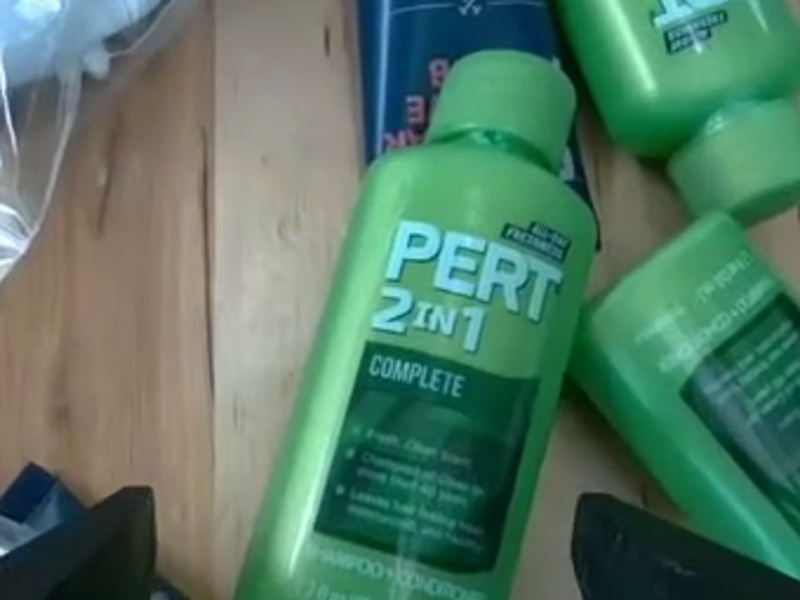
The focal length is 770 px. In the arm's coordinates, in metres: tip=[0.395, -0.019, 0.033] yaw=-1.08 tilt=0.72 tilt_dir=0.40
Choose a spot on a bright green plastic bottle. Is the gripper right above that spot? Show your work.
Bright green plastic bottle: pixel (429, 401)
Where the gripper would land: (367, 539)
Error right in the image ≈ 0.008 m
Error up in the image ≈ 0.017 m
Image right, in the arm's axes = (cos(yaw), sin(yaw)) = (cos(-1.08), sin(-1.08)) = (0.471, -0.882)
Image up, in the arm's axes = (-sin(yaw), cos(yaw)) = (0.882, 0.471)
Move = error right · image right + error up · image up = 0.008 · (0.471, -0.882) + 0.017 · (0.882, 0.471) = (0.019, 0.001) m
Target = tip + move = (0.395, -0.019) + (0.019, 0.001) = (0.414, -0.018) m
Distance to move = √(0.019² + 0.001²) = 0.019 m
Lined up (within 0.02 m)? 0.019 < 0.02, so yes
